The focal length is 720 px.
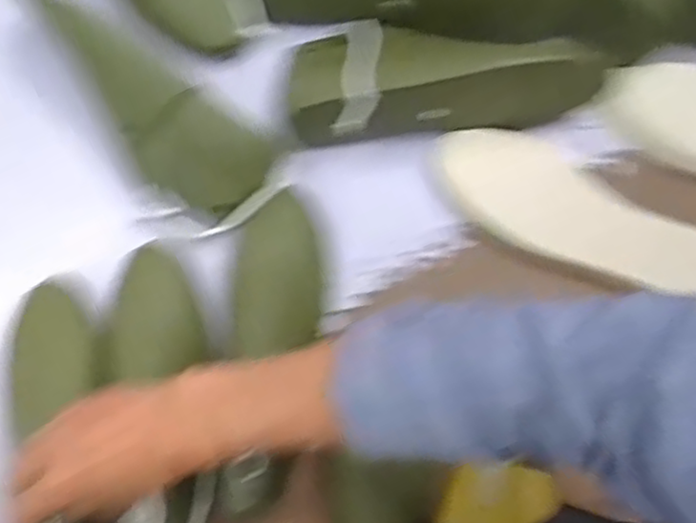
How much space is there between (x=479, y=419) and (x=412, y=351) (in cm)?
4.2

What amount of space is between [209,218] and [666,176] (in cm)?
38.0

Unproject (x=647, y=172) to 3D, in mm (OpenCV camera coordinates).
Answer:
(241, -72, 660)

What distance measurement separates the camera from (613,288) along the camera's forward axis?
1.984 feet

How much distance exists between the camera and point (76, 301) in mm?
558

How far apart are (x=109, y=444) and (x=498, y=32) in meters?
0.478

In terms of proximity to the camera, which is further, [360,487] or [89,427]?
[360,487]

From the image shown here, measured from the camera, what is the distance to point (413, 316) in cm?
36.1

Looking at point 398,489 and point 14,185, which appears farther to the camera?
point 14,185

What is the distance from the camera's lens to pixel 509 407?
338mm

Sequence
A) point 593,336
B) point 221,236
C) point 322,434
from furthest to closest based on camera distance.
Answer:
point 221,236 → point 322,434 → point 593,336

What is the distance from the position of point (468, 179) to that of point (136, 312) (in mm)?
292

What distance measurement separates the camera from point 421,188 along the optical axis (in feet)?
2.035

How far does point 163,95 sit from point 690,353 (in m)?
0.413

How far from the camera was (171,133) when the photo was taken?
54.6cm

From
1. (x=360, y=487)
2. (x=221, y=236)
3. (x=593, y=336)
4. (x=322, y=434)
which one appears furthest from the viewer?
(x=221, y=236)

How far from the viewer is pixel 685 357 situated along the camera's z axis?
0.976 ft

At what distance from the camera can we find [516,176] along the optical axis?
61.9cm

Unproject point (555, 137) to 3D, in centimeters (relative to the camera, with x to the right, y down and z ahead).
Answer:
(16.2, -10.0, 63.3)

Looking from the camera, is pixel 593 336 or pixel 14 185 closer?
pixel 593 336

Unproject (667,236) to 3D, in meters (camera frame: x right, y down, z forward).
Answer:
(0.238, -0.018, 0.612)

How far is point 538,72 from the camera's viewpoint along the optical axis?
680 millimetres

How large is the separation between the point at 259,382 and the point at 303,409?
0.029m
